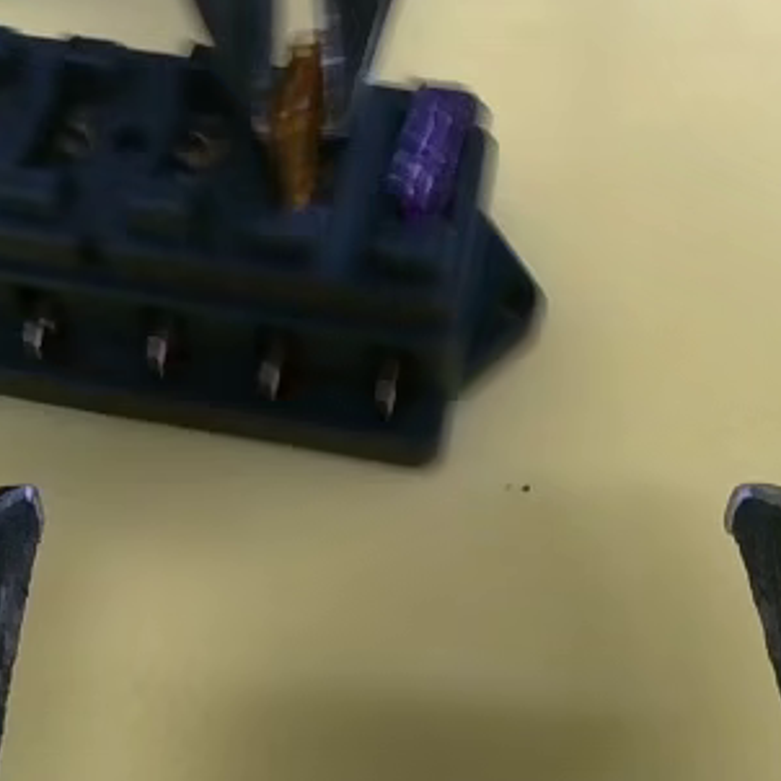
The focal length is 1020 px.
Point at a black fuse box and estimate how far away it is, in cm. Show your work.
Position in the image: (24, 215)
Endpoints: (126, 415), (188, 56)
Size in the image = √((188 − 126)² + (415 − 56)²) = 364 px
Physical size ≈ 4.7 cm
Distance from the camera = focal length × physical size ÷ size in the image = 1020 × 4.7 ÷ 364 = 13.2 cm
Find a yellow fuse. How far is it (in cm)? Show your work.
Position in the image: (296, 107)
Endpoints: (296, 42), (296, 208)
Size in the image = 208 − 42 = 166 px
Physical size ≈ 1.8 cm
Distance from the camera = focal length × physical size ÷ size in the image = 1020 × 1.8 ÷ 166 = 11.1 cm
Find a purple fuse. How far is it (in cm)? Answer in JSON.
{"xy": [443, 112], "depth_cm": 12.4}
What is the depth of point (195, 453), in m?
0.142
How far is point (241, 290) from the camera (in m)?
0.123
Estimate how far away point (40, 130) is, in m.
0.126
